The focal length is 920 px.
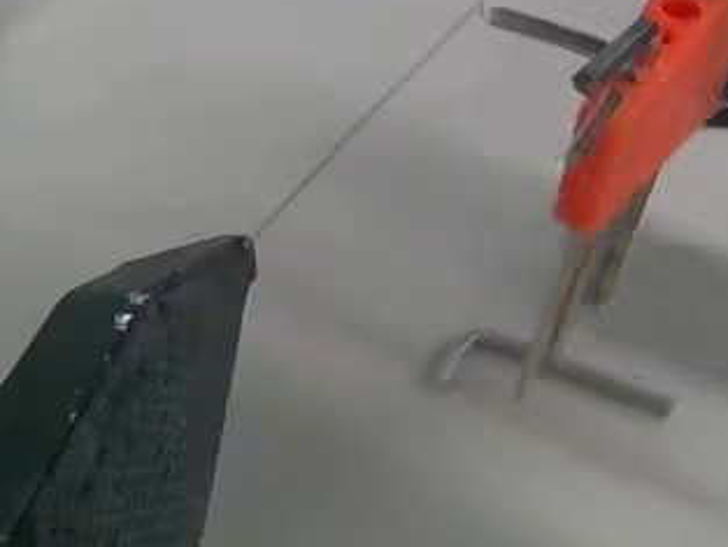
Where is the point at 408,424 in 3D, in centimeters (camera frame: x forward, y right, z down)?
(24.6, 1.3, 4.0)

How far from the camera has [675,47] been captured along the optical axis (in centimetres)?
9.8

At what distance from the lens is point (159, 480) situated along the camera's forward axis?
7.8cm

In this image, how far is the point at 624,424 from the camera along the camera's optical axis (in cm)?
25.4

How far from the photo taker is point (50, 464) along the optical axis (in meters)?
0.063

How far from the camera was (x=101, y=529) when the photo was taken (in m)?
0.069

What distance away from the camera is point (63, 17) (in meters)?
0.375

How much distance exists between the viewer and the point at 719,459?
248 millimetres

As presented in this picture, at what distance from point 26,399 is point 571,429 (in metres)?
0.202

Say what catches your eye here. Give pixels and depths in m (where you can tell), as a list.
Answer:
- hex key holder [659, 89]: 0.097 m
- loose key [543, 364]

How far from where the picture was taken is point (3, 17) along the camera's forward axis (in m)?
0.354

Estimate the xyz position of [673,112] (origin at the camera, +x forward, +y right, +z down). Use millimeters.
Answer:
(106, 38, -19)

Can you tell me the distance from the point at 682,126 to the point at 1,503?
0.089 meters
